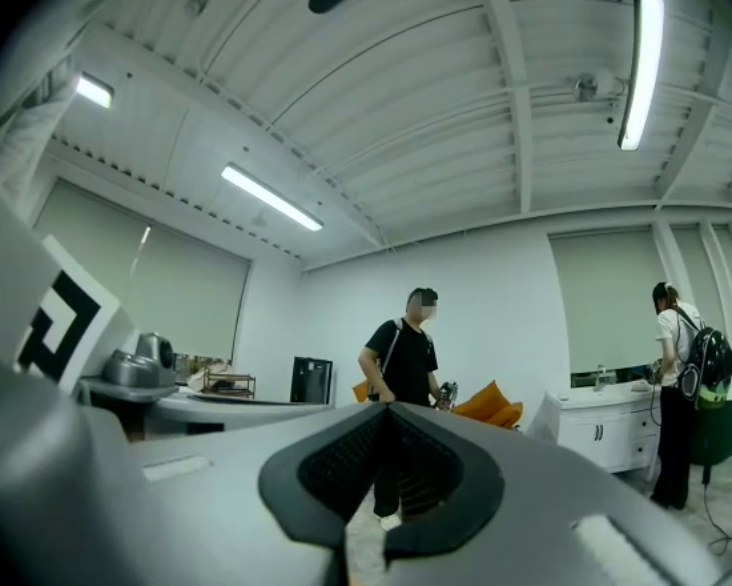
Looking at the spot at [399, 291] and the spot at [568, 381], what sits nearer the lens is the spot at [568, 381].
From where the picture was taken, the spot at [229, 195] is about 2.24 m away.
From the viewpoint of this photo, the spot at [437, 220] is 2.40 m away.
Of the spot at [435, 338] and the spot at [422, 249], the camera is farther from the spot at [422, 249].
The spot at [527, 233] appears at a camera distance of 1.82 m.
